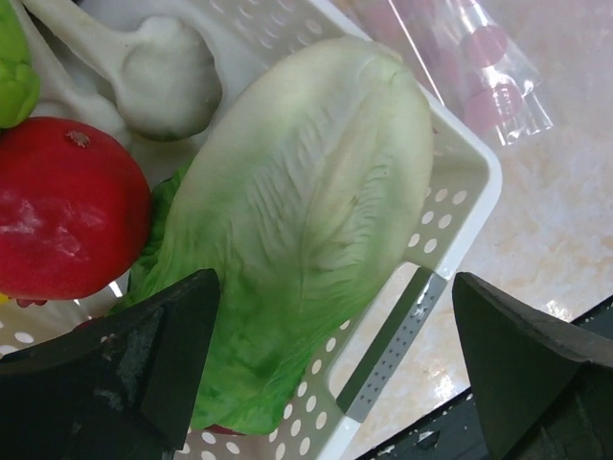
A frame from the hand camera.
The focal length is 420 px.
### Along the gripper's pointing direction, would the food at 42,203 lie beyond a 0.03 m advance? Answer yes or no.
no

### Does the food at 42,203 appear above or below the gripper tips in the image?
In the image, the food at 42,203 is above the gripper tips.

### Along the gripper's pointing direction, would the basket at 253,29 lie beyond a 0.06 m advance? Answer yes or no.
yes

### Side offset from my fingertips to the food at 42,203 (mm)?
That's 101 mm left.

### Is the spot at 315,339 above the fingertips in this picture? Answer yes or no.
No.

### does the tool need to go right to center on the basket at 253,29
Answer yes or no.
no

